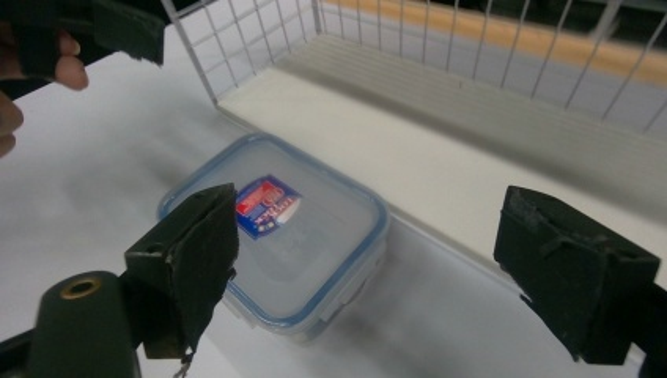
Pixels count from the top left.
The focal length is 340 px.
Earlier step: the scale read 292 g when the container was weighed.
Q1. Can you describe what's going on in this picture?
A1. A clear plastic container with a blue rim and a red and blue label sits on a white surface, with dark gripper jaws on either side of it. Next to it is a shelf or basket with a pale base and white wire sides. Part of a person's hand shows at the upper left, near a dark object.

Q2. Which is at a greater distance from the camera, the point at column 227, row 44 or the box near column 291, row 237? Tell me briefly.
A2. The farther one is the point at column 227, row 44.

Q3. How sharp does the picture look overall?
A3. Slightly soft and blurry

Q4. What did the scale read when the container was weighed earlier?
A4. 292 g

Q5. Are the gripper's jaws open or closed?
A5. The jaws are open, with a wide gap between them.

